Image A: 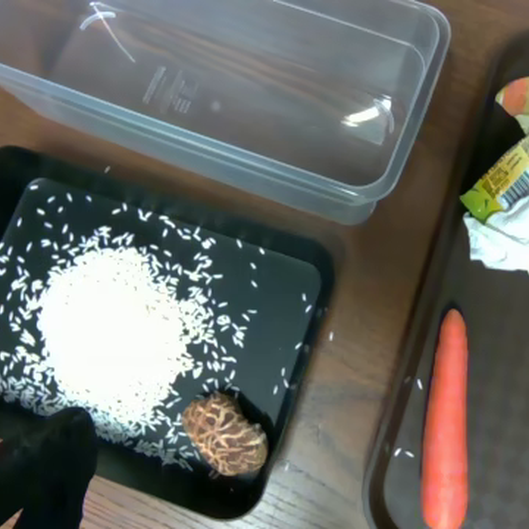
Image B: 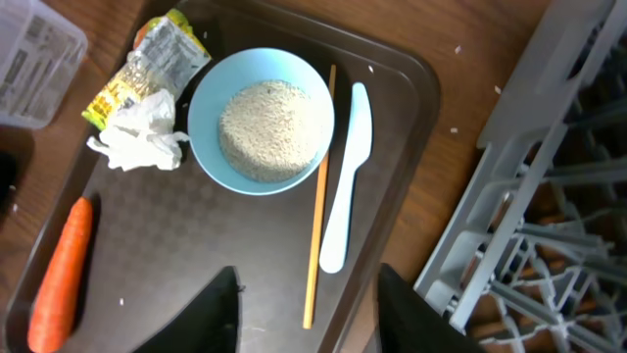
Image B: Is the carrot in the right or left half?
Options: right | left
left
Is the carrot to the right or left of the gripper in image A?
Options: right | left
right
